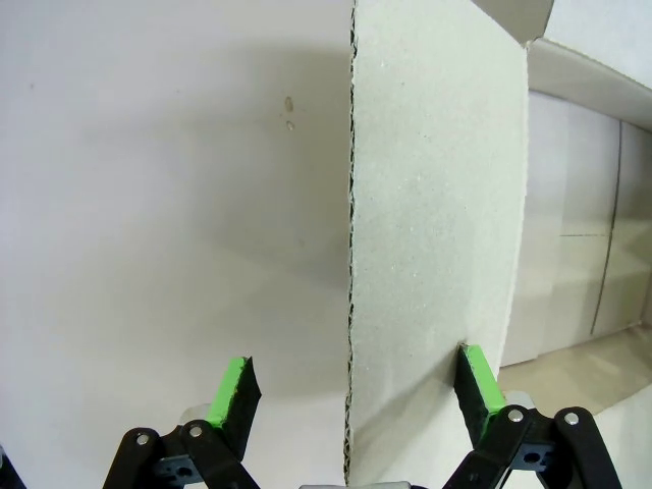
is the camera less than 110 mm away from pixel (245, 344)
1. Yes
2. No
2.
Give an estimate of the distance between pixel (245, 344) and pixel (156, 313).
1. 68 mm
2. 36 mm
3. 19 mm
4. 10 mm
1.
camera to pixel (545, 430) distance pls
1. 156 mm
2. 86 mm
2.
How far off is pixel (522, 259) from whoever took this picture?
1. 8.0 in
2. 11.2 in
2.
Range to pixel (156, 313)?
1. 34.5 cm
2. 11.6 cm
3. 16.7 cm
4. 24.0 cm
4.
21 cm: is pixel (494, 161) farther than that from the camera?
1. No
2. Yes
1.
